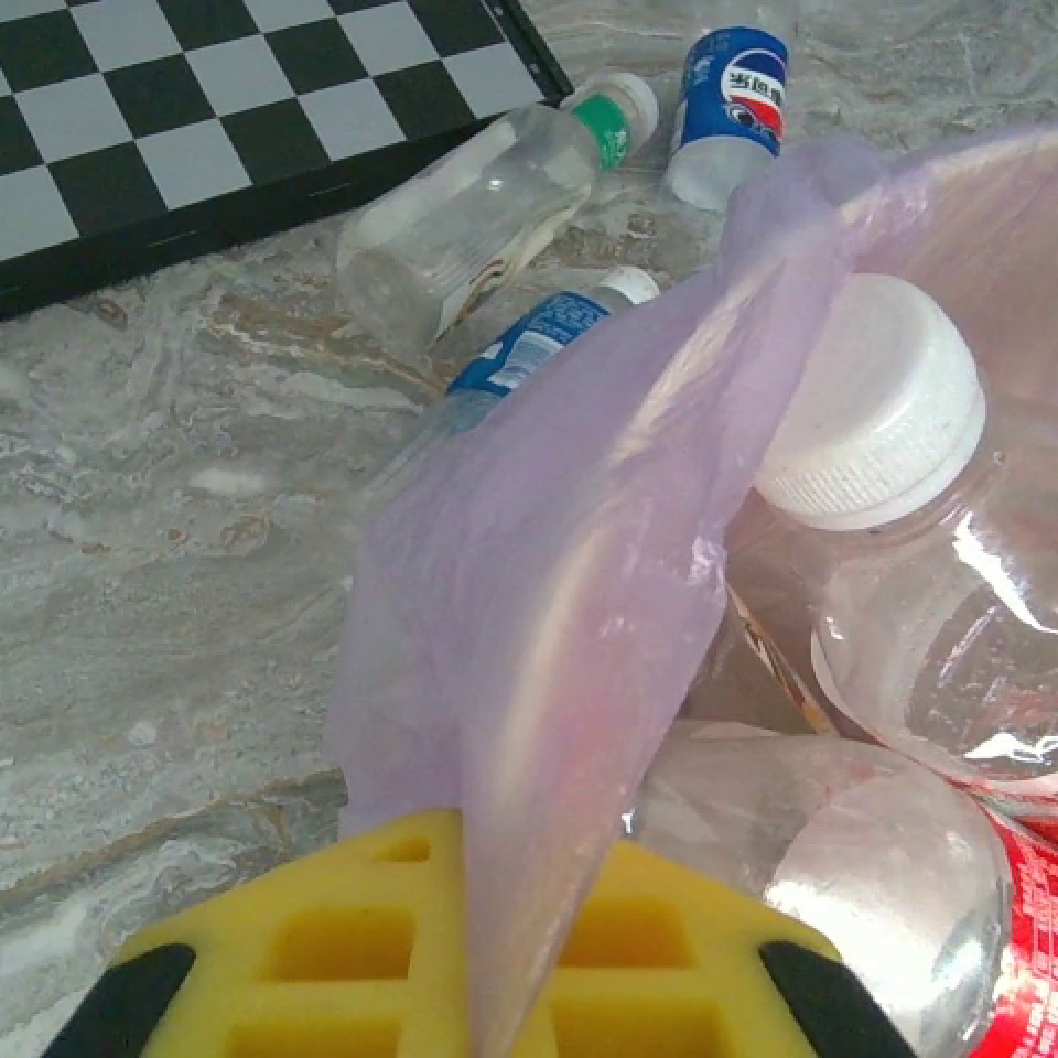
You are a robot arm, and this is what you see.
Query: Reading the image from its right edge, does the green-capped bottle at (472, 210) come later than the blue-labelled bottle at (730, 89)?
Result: Yes
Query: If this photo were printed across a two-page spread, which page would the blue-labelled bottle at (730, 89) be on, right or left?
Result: Right
